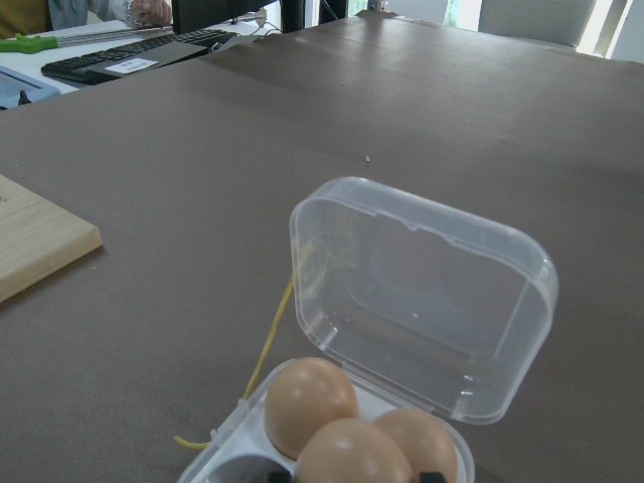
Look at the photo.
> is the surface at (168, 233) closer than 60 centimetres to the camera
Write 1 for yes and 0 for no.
1
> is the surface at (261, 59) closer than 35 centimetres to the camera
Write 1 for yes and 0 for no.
0
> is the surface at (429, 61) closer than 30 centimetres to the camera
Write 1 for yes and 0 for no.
0
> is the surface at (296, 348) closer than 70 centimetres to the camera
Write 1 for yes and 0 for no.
1
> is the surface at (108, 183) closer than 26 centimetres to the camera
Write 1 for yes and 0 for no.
0
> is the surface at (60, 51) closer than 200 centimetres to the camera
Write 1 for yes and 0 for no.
1
